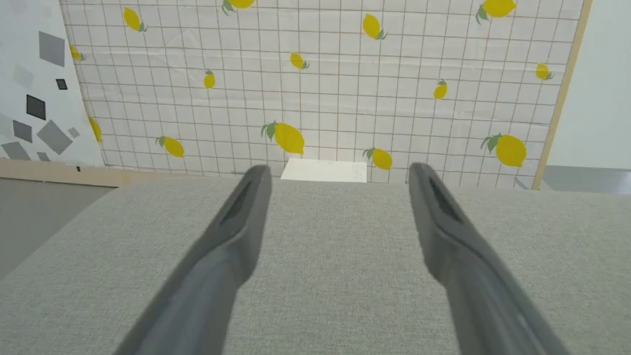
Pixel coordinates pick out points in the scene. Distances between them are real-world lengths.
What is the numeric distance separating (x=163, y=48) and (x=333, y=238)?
75.8cm

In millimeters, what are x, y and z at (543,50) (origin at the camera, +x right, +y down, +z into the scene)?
(521, -289, 763)

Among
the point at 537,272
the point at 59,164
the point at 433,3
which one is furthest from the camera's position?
the point at 59,164

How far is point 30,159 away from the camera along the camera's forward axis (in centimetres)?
110.0

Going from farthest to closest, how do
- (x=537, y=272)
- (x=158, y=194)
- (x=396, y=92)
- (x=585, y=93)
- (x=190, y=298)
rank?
1. (x=585, y=93)
2. (x=396, y=92)
3. (x=158, y=194)
4. (x=537, y=272)
5. (x=190, y=298)

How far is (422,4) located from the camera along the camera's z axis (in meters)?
0.750

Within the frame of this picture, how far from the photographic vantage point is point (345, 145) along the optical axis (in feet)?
3.090

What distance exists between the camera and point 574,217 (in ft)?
1.234

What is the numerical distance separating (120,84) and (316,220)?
81.5 cm

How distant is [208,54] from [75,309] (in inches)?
27.90

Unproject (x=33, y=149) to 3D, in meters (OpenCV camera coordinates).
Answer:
(-0.863, -0.086, 1.077)

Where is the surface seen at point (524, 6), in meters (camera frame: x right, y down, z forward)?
(0.457, -0.375, 0.725)

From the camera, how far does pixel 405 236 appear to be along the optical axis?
0.345 metres

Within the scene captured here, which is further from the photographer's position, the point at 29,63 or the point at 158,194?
the point at 29,63

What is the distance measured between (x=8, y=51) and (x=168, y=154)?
49.5cm

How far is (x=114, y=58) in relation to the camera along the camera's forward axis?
0.894 meters

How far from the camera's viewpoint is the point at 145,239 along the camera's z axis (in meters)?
0.360

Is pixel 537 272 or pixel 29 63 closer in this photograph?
pixel 537 272

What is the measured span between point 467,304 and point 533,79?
907 millimetres

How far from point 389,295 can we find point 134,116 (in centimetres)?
92.8

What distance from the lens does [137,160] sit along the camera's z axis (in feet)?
3.437

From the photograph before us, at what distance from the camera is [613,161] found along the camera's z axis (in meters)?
1.057
